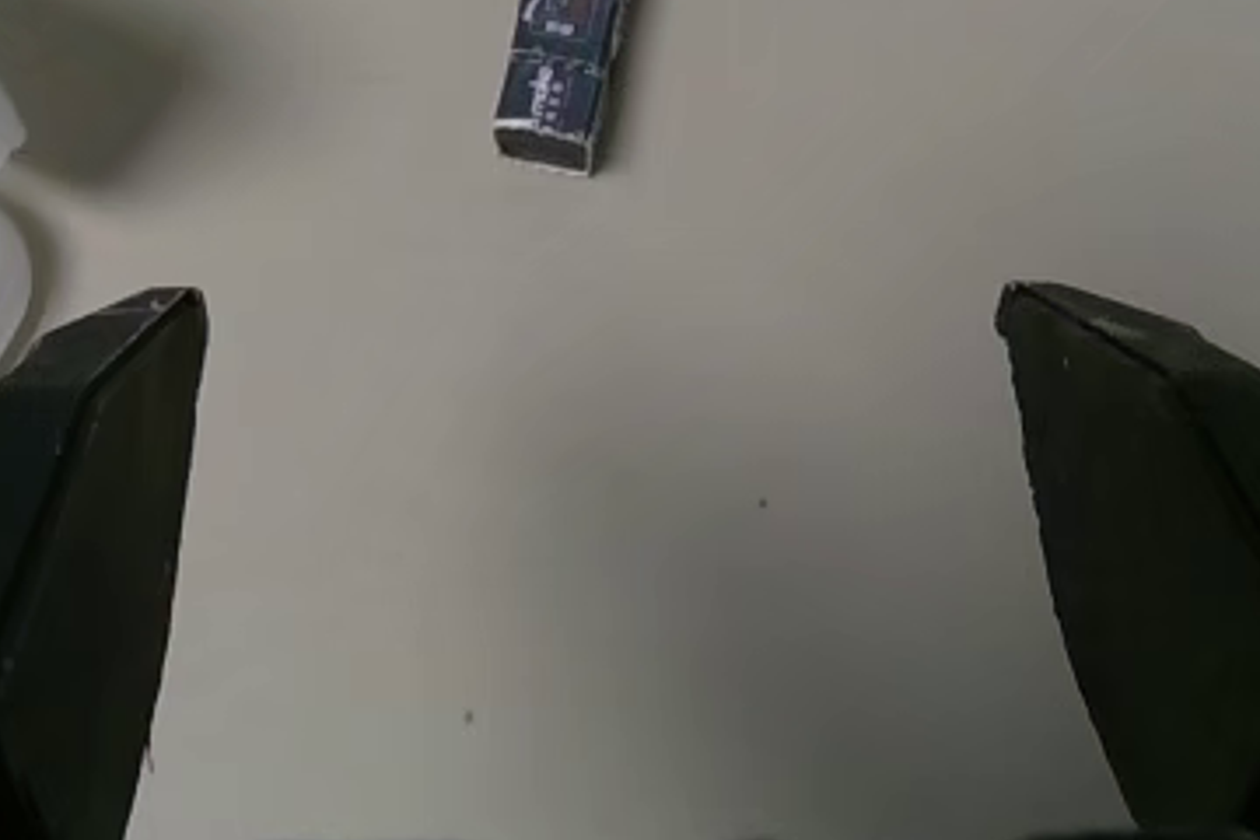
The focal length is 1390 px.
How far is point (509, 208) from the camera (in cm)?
22.7
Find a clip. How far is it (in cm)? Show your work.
Location: (568, 36)
Edges: (515, 22), (625, 44)
Size in pixels = √((625 − 515)² + (44 − 22)²) = 112 px
Real size ≈ 1.8 cm
Depth = focal length × real size / size in pixels = 1390 × 1.8 / 112 = 22.3 cm
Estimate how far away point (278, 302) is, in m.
0.226
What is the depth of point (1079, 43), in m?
0.222
